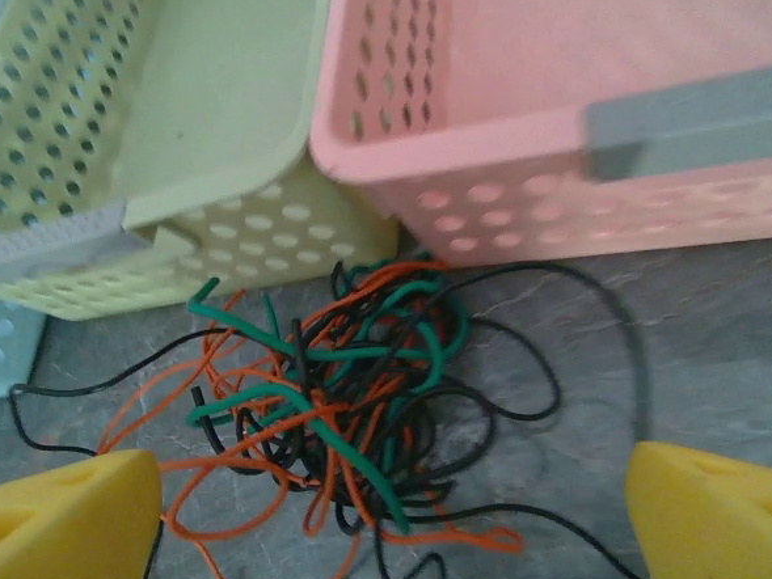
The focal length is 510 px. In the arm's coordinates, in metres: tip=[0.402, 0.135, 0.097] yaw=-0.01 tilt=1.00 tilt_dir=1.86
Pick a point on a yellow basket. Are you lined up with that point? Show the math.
Yellow basket: at (139, 168)
Where the gripper would land if lowered vertically: (498, 498)
Gap right in the image ≈ -0.193 m
Gap up in the image ≈ 0.185 m
Image right, in the arm's axes = (cos(yaw), sin(yaw)) = (cos(-0.01), sin(-0.01)) = (1.000, -0.010)
Image up, in the arm's axes = (-sin(yaw), cos(yaw)) = (0.010, 1.000)
Move = gap right × image right + gap up × image up = -0.193 × (1.000, -0.010) + 0.185 × (0.010, 1.000) = (-0.191, 0.187) m
Goal = tip + move = (0.402, 0.135) + (-0.191, 0.187) = (0.211, 0.322) m
Distance to move = √((-0.191)² + 0.187²) = 0.267 m
Lined up (within 0.02 m)? 0.267 ≥ 0.02, so no
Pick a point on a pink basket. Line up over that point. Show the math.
Pink basket: at (465, 71)
Where the gripper would land if lowered vertically: (498, 498)
Gap right in the image ≈ 0.005 m, ignoring height (the point only appears left of the landing spot because of the viewpoint)
Gap up in the image ≈ 0.177 m
Image right, in the arm's axes = (cos(yaw), sin(yaw)) = (cos(-0.01), sin(-0.01)) = (1.000, -0.010)
Image up, in the arm's axes = (-sin(yaw), cos(yaw)) = (0.010, 1.000)
Move = gap right × image right + gap up × image up = 0.005 × (1.000, -0.010) + 0.177 × (0.010, 1.000) = (0.007, 0.177) m
Goal = tip + move = (0.402, 0.135) + (0.007, 0.177) = (0.409, 0.312) m
Distance to move = √(0.007² + 0.177²) = 0.177 m
Lined up already (within 0.02 m)? 0.177 ≥ 0.02, so no
